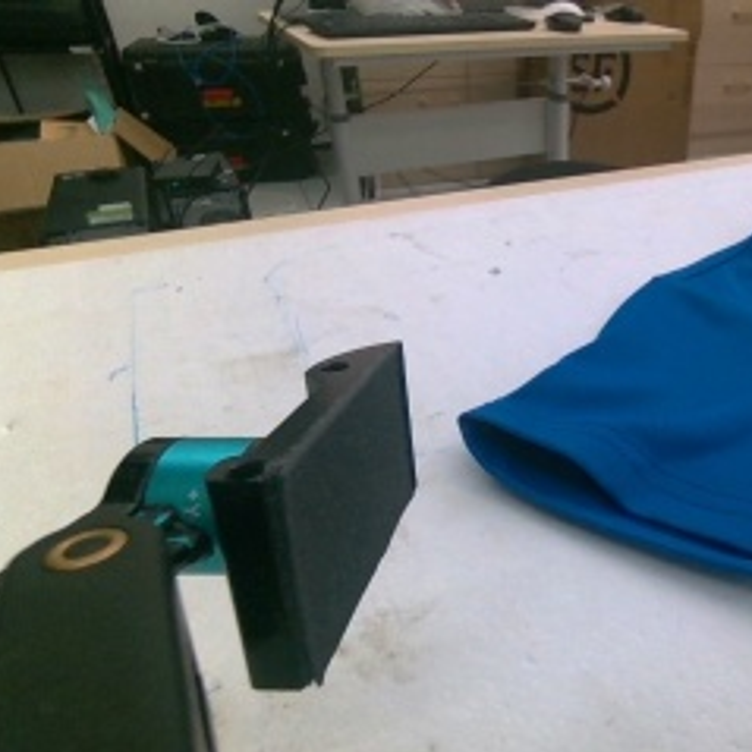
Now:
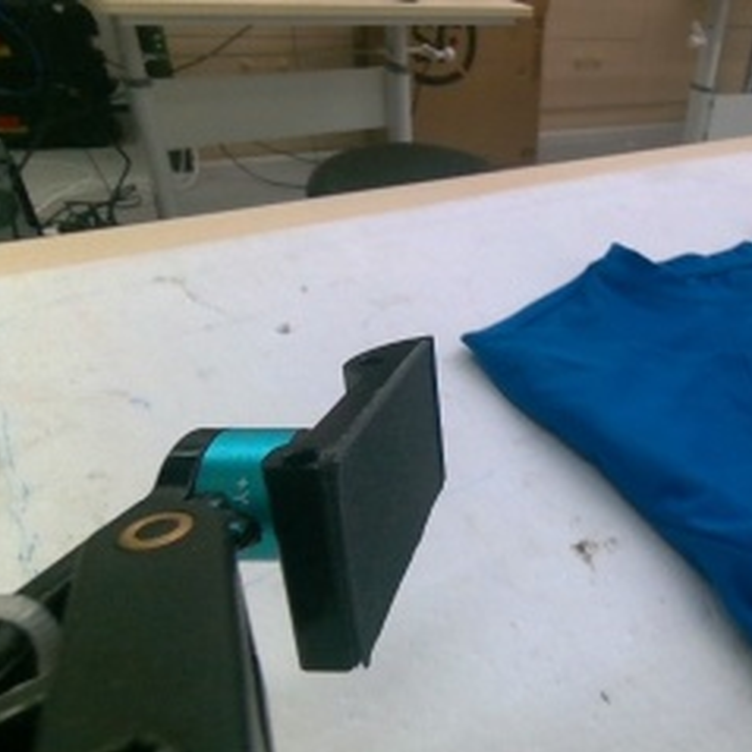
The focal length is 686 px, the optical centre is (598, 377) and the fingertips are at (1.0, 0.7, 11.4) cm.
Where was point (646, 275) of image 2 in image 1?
out of view
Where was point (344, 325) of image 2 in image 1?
[544, 270]
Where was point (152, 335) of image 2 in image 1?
[394, 272]
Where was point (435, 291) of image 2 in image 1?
[620, 247]
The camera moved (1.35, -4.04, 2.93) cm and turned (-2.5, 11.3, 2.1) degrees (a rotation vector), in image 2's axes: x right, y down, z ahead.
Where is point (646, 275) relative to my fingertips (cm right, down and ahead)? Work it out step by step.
In image 1: out of view, so can't triangulate
Depth ≈ 32.2 cm
Right of the camera = (x − centre x) × depth ÷ focal length = (646 − 598) × 32.2 ÷ 686 = 2.3 cm
Down from the camera = (y − centre y) × depth ÷ focal length = (275 − 377) × 32.2 ÷ 686 = -4.8 cm
From the fingertips = (right, down, depth) − fingertips = (2.3, -4.8, 32.2) − (1.0, 0.7, 11.4) = (1.3, -5.5, 20.8) cm
Is that point where the fingertips would close? no
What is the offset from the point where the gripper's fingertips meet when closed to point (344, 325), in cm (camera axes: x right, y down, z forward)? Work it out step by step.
In image 1: (544, 270)
Lens distortion: small
Corrected for the turn = (544, 270) rotated by (2.5, -11.3, -2.1) degrees = (398, 239)
Shift in y = 239 − 325 = -86 px
Pixels from centre = 239 − 377 = -138 px
Depth = (focal length × move down − pixels from centre × move ahead) ÷ shift = (686 × (-4.04) − (-138) × 2.93) ÷ (-86) = (-2771.44 − (-404.34)) ÷ (-86) = -2367.1 ÷ (-86) = 27.5 cm
Right of the camera = (x − centre x) × depth ÷ focal length = (344 − 598) × 27.5 ÷ 686 = -10.2 cm
Down from the camera = (y − centre y) × depth ÷ focal length = (325 − 377) × 27.5 ÷ 686 = -2.1 cm
From the fingertips = (right, down, depth) − fingertips = (-10.2, -2.1, 27.5) − (1.0, 0.7, 11.4) = (-11.2, -2.8, 16.1) cm
Is that point where the fingertips would close? no
